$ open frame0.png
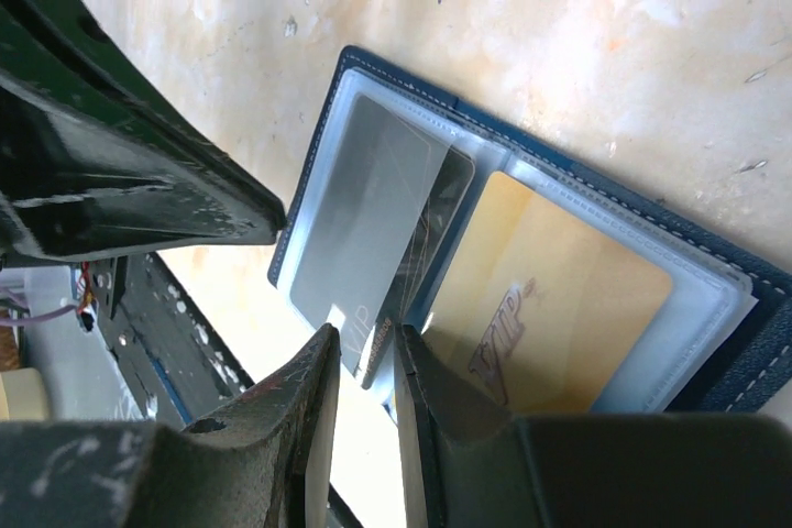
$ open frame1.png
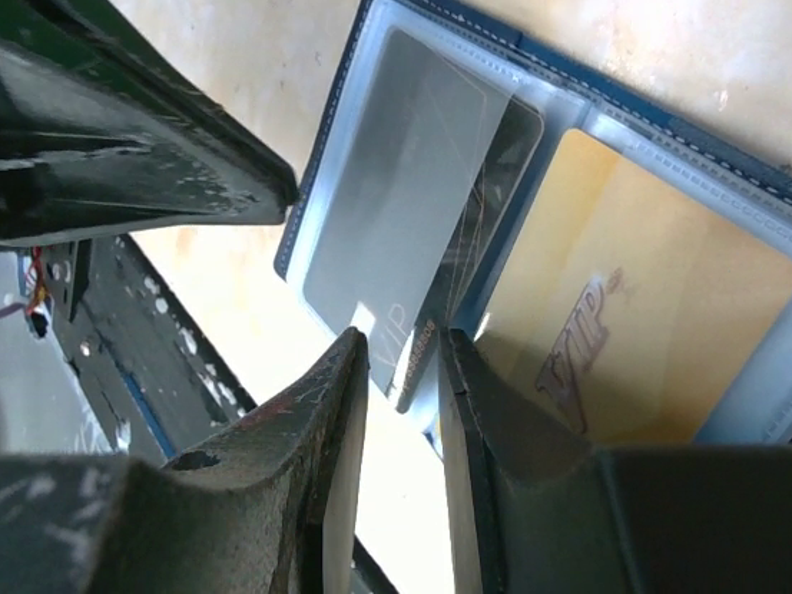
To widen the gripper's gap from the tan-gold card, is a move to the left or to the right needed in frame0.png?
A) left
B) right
A
